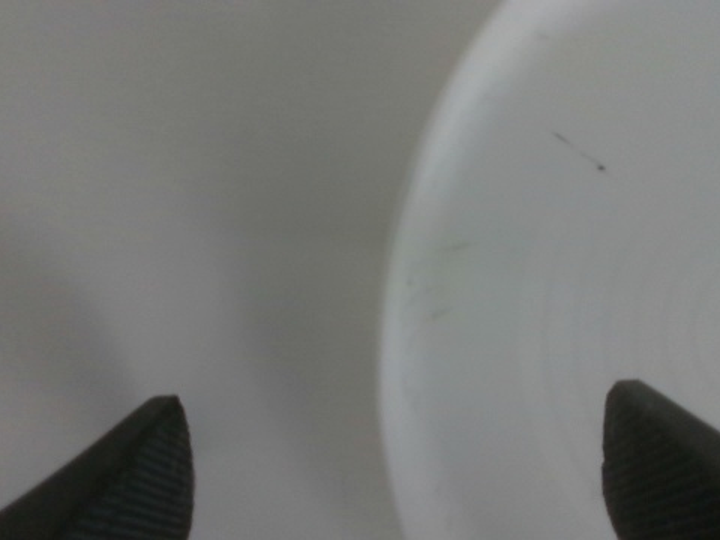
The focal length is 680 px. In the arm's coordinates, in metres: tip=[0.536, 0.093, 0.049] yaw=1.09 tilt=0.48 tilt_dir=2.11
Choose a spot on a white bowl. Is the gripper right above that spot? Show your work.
White bowl: at (626, 245)
Where the gripper would land: (369, 410)
Gap right in the image ≈ 0.063 m
Gap up in the image ≈ 0.034 m
Image right, in the arm's axes = (cos(yaw), sin(yaw)) = (cos(1.09), sin(1.09)) = (0.462, 0.887)
Image up, in the arm's axes = (-sin(yaw), cos(yaw)) = (-0.887, 0.462)
Move = gap right · image right + gap up · image up = 0.063 · (0.462, 0.887) + 0.034 · (-0.887, 0.462) = (-0.001, 0.072) m
New position = tip + move = (0.536, 0.093) + (-0.001, 0.072) = (0.535, 0.165) m
Distance to move = √((-0.001)² + 0.072²) = 0.072 m
Lined up (within 0.02 m)? 0.072 ≥ 0.02, so no
